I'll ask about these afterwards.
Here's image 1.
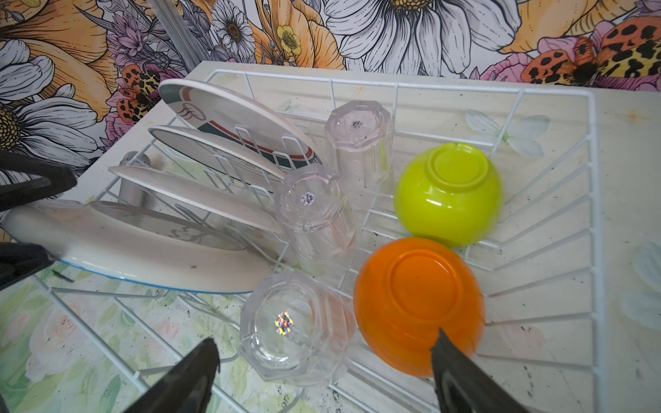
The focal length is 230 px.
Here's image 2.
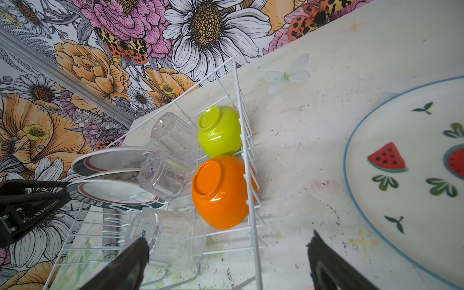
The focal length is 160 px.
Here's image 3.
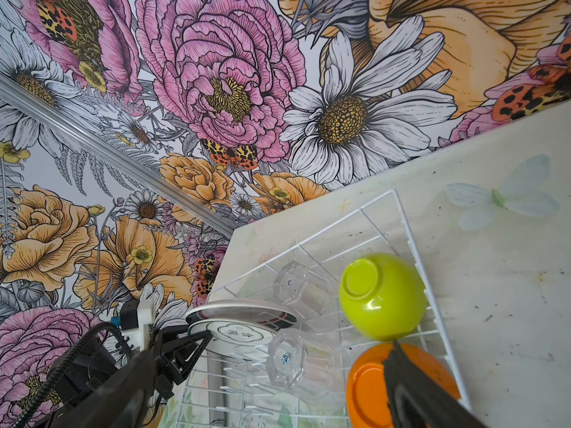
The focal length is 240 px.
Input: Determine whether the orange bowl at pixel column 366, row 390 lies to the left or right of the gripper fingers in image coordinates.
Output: Right
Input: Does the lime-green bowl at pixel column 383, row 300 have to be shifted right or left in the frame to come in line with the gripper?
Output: Left
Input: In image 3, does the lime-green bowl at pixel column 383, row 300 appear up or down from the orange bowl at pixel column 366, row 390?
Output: Up
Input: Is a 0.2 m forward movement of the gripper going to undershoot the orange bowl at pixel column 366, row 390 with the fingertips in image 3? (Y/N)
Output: N
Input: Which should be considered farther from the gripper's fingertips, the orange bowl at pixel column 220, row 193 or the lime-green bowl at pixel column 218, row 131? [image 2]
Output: The lime-green bowl
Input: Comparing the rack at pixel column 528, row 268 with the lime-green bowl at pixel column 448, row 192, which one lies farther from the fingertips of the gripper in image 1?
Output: The rack
